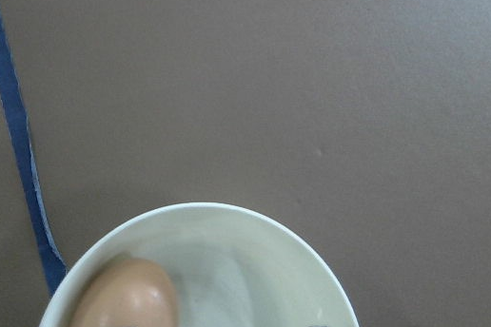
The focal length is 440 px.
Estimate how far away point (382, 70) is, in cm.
24.9
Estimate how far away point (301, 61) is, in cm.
24.4
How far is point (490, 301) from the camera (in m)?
0.22
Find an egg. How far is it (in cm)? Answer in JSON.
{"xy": [132, 293], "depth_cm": 16.9}
